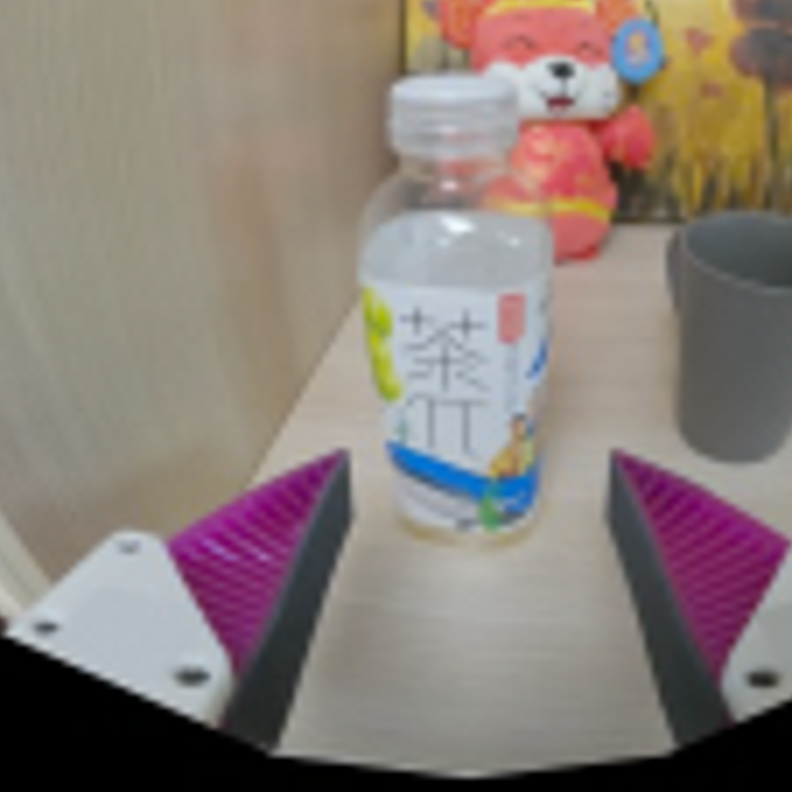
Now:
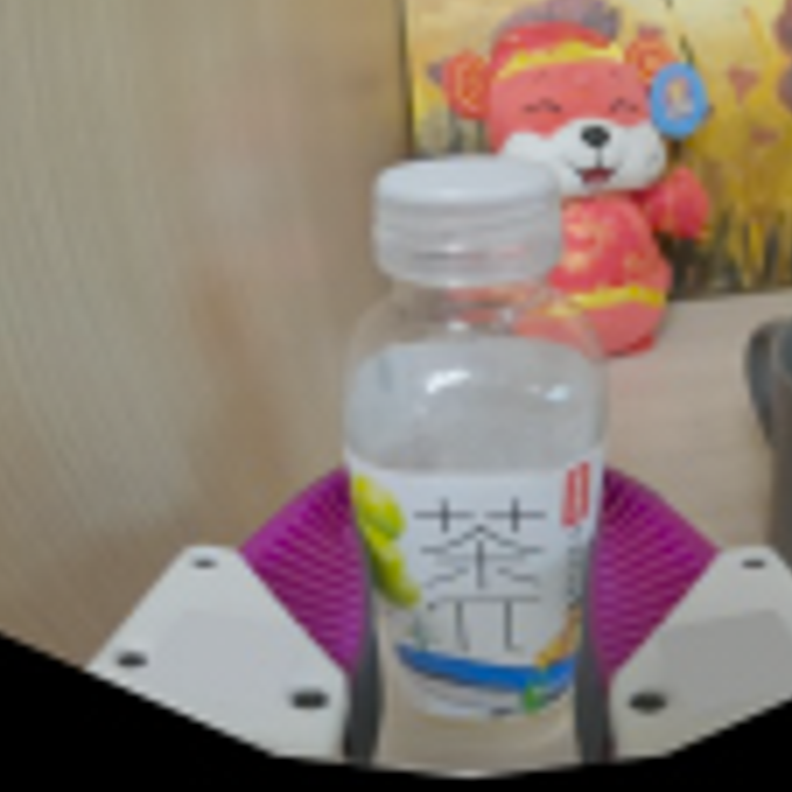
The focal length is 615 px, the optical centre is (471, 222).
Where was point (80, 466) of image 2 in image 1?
[152, 262]
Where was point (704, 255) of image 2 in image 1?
[649, 187]
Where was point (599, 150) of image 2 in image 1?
[564, 82]
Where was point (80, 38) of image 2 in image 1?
out of view
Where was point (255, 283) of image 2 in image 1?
[279, 155]
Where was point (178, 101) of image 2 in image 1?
[242, 3]
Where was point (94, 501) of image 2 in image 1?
[156, 293]
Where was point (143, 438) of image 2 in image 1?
[194, 253]
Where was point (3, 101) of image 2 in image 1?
out of view
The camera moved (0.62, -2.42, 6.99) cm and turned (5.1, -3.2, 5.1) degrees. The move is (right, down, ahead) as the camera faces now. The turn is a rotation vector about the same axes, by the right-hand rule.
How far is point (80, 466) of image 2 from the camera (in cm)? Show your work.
In image 1: (152, 262)
Lens distortion: too large to triangulate
Depth ≈ 13.2 cm
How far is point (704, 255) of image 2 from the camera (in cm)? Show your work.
In image 1: (649, 187)
Lens distortion: too large to triangulate
Depth ≈ 45.2 cm
